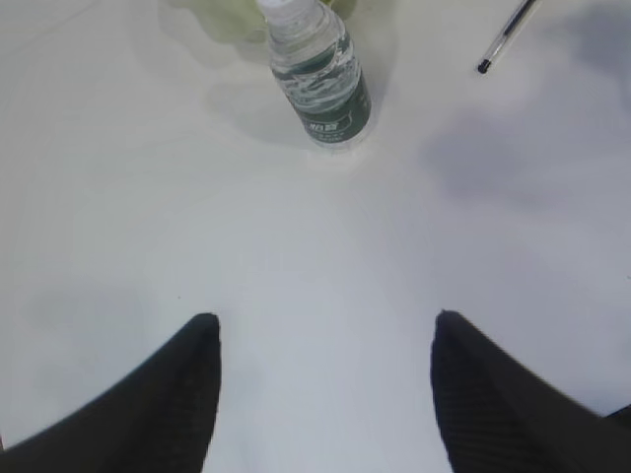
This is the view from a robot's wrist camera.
Is the pen located at the right of the gripper, in this picture?

yes

How would you describe where the bottle is, relative to the fingers, on all three gripper axes?

Head 0.3 cm to the left, 5.2 cm up and 22.2 cm forward.

Tell me the distance from the viewpoint to the pen.

The depth is 41.8 cm.

How far is the pen displaced vertically from the end effector's aim, in the end effector frame?

A correction of 8.7 cm up.

